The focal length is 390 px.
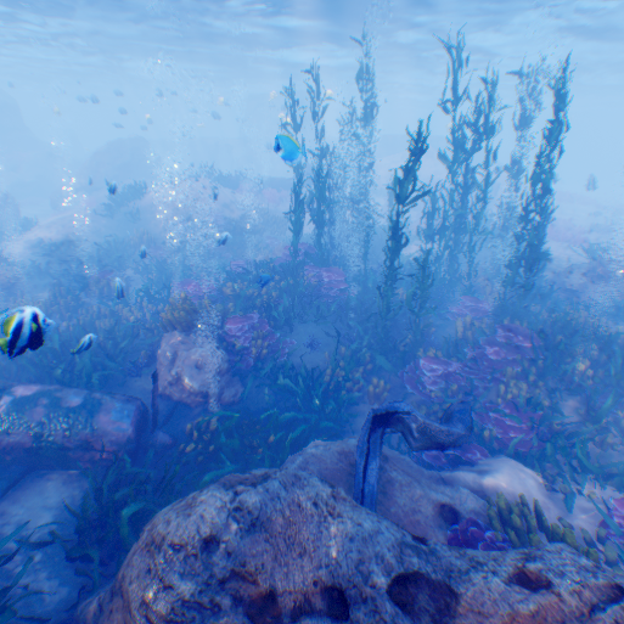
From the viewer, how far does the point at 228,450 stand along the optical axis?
780 cm

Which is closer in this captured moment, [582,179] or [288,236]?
[288,236]

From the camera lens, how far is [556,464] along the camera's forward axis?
7.72 m

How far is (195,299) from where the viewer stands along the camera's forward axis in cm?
1217

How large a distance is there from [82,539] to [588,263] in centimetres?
1999

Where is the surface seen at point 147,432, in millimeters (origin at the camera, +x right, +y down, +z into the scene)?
(-3269, 2369, 7713)

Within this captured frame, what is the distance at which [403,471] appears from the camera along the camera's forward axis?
21.8ft

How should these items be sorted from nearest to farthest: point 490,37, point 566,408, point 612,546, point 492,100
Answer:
point 612,546 → point 566,408 → point 492,100 → point 490,37

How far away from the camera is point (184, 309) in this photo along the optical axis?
9704 mm

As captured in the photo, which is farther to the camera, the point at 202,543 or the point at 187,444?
the point at 187,444

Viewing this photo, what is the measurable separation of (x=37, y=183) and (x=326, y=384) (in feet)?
125

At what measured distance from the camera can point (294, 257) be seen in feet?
42.6

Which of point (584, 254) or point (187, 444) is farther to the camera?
point (584, 254)

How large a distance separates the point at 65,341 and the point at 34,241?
11923 mm

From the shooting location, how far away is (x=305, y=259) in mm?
14299

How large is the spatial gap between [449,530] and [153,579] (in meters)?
4.04

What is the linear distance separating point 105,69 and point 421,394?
1908 inches

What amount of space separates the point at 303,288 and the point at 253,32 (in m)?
23.2

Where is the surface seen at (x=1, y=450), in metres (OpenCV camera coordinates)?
(-5.43, 2.41, 6.71)

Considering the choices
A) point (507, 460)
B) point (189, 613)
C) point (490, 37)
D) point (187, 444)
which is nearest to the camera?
point (189, 613)

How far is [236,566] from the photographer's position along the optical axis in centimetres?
401

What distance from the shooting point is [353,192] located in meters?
15.2

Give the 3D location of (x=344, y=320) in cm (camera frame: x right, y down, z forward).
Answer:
(102, 24, 1253)
